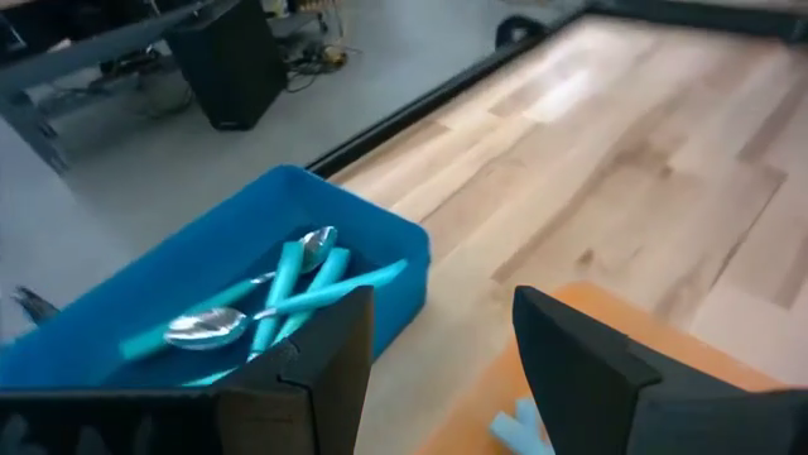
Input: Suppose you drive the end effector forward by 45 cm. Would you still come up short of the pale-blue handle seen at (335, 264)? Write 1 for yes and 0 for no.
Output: 0
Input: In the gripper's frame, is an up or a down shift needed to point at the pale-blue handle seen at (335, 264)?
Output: down
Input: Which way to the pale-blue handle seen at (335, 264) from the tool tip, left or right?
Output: left
